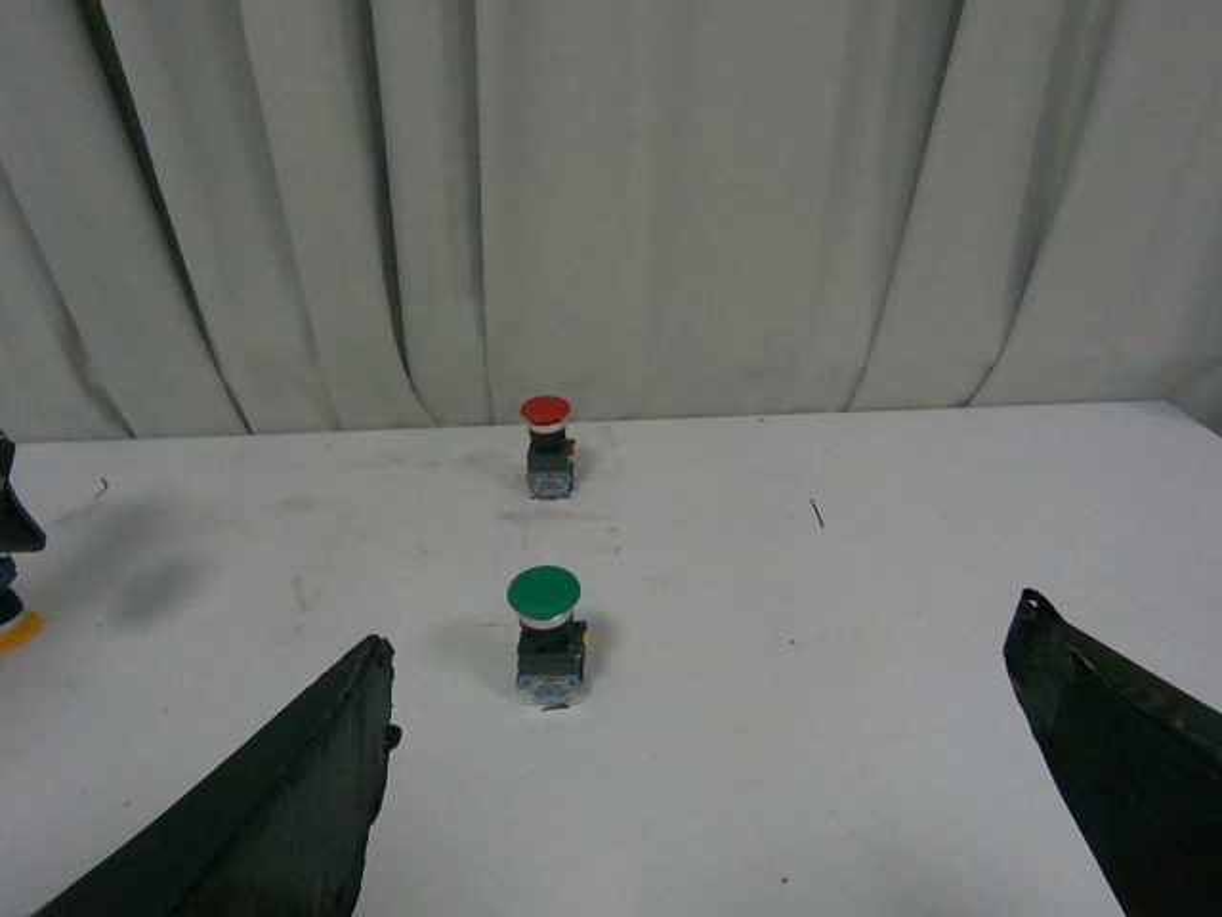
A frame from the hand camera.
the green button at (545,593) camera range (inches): 15.4
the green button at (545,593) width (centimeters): 3.6
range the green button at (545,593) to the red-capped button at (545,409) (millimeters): 213
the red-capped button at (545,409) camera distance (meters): 0.575
